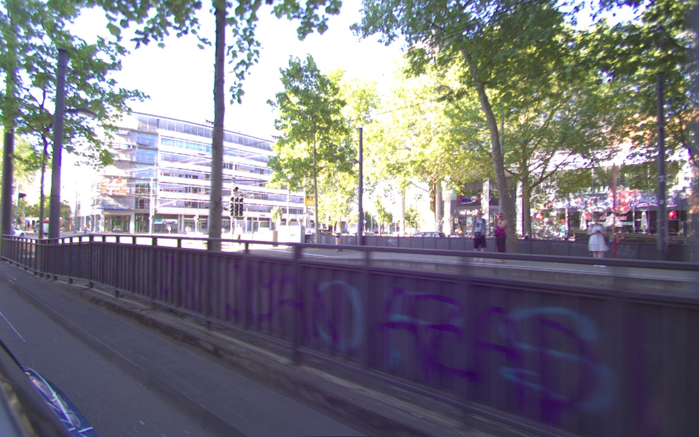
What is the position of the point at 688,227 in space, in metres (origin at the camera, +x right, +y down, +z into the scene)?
(41.70, 1.24, 43.95)

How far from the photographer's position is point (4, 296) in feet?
25.9

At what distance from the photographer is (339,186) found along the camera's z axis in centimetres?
4033

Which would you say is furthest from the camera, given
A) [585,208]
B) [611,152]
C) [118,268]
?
[585,208]

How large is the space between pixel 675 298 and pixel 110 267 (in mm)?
11497

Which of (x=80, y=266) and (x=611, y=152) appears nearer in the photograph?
(x=80, y=266)

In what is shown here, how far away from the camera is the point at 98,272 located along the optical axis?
20.8ft

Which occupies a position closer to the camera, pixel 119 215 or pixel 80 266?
pixel 80 266

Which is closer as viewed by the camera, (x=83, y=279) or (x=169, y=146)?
(x=83, y=279)

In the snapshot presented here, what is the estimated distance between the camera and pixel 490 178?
31968 mm

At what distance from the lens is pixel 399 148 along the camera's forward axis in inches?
1373

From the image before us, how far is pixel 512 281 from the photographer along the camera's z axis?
10679 mm

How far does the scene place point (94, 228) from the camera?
77.7 m

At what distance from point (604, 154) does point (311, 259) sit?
29.4 m

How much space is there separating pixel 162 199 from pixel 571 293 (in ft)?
272

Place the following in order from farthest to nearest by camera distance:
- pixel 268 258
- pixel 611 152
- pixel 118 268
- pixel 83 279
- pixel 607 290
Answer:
1. pixel 611 152
2. pixel 268 258
3. pixel 607 290
4. pixel 83 279
5. pixel 118 268

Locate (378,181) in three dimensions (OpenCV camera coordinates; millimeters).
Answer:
(3652, -3645, 38120)

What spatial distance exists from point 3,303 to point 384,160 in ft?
97.2

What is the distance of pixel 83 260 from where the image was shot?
6.89 meters

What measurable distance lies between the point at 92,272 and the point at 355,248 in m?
15.4

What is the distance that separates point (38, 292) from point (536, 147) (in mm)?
32693

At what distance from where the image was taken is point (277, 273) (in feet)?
39.5

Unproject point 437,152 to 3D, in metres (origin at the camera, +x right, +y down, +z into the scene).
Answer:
(7.81, -5.31, 30.44)
